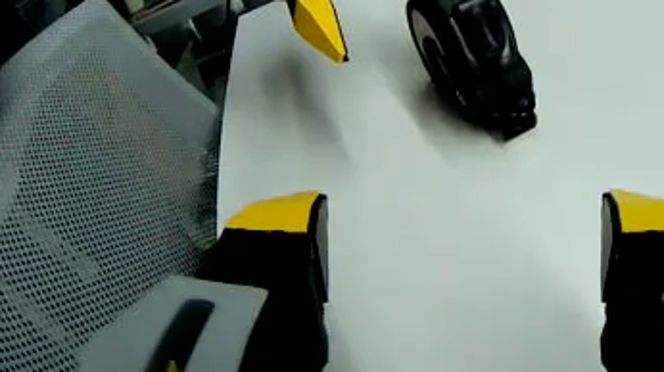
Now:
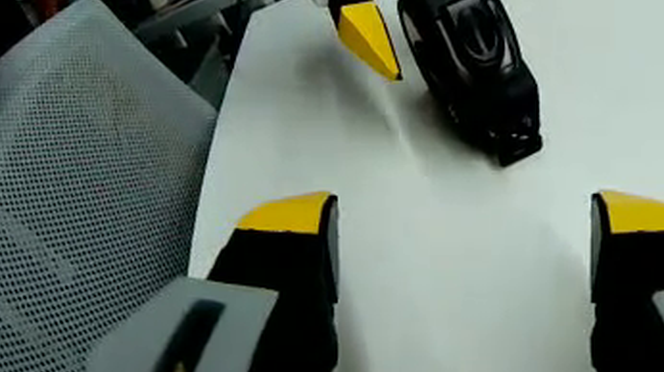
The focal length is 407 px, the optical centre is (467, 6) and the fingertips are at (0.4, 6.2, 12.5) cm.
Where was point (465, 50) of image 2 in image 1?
[475, 43]
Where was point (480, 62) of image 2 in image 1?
[488, 53]
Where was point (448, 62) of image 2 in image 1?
[459, 54]
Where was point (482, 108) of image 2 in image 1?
[487, 92]
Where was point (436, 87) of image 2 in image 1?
[443, 76]
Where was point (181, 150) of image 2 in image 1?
[189, 146]
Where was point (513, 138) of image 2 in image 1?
[513, 117]
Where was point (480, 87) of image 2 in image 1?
[485, 74]
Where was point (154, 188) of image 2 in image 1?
[164, 184]
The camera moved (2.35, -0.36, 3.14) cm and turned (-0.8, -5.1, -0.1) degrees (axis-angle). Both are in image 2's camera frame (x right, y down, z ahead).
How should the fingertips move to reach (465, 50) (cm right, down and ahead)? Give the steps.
Same point in image 1: (475, 43)
Lens distortion: small
With the camera's turn undone = (475, 43) rotated by (0.8, 5.1, 0.1) degrees = (511, 38)
Parallax in x = 511 - 465 = 46 px
Pixels from centre = 511 - 467 = 44 px
Depth = (focal length * move right - pixels from centre * move ahead) / parallax = (407 * 2.35 - 44 * 3.14) / 46 = (956.45 - 138.16) / 46 = 818.29 / 46 = 17.8 cm
Right of the camera = (x - centre x) * depth / focal length = (465 - 467) * 17.8 / 407 = -0.1 cm
Down from the camera = (y - centre y) * depth / focal length = (50 - 6) * 17.8 / 407 = 1.9 cm
Offset = (right, down, depth) - fingertips = (-0.1, 1.9, 17.8) - (0.4, 6.2, 12.5) = (-0.5, -4.3, 5.3) cm
Is that point where the fingertips would close? no
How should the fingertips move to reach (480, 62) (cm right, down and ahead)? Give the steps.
Same point in image 1: (488, 53)
Lens distortion: small
With the camera's turn undone = (488, 53) rotated by (0.8, 5.1, 0.1) degrees = (524, 48)
Parallax in x = 524 - 480 = 44 px
Pixels from centre = 524 - 467 = 57 px
Depth = (focal length * move right - pixels from centre * move ahead) / parallax = (407 * 2.35 - 57 * 3.14) / 44 = (956.45 - 178.98) / 44 = 777.47 / 44 = 17.7 cm
Right of the camera = (x - centre x) * depth / focal length = (480 - 467) * 17.7 / 407 = 0.6 cm
Down from the camera = (y - centre y) * depth / focal length = (62 - 6) * 17.7 / 407 = 2.4 cm
Offset = (right, down, depth) - fingertips = (0.6, 2.4, 17.7) - (0.4, 6.2, 12.5) = (0.2, -3.8, 5.2) cm
Is that point where the fingertips would close? no
